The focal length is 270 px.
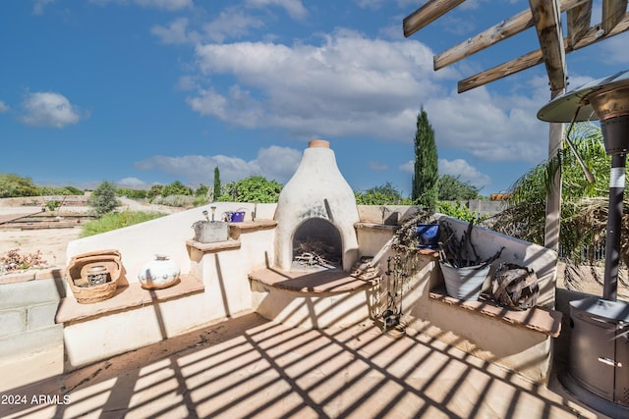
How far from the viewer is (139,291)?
3.55 meters

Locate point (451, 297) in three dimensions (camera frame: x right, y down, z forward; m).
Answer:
(1.57, 1.01, 3.08)

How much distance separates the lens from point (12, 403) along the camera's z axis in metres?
2.39

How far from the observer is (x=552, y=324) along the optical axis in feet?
8.00

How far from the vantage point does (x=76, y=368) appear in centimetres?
289

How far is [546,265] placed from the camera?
2752 mm

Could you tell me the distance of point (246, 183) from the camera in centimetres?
690

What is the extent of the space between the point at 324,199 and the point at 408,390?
2736 mm

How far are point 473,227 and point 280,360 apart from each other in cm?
279

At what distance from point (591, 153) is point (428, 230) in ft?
6.36

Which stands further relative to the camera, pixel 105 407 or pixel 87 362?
pixel 87 362

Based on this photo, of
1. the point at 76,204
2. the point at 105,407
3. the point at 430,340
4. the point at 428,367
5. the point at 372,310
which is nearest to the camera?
the point at 105,407

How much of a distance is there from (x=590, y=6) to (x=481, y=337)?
327cm

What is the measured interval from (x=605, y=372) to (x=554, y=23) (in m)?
2.79

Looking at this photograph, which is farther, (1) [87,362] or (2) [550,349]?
(1) [87,362]

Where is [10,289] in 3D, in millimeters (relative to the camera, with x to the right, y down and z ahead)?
(-3372, 893, 2977)

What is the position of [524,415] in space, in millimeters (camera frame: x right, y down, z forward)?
(1665, 1638, 2131)

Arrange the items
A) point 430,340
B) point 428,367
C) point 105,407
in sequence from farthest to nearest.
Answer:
point 430,340 → point 428,367 → point 105,407

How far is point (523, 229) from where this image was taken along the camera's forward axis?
3.58m

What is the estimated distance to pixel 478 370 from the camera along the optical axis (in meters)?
2.70

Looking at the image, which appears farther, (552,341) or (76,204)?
(76,204)

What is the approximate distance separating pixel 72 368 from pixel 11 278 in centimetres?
123

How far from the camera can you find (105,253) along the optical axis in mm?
3549
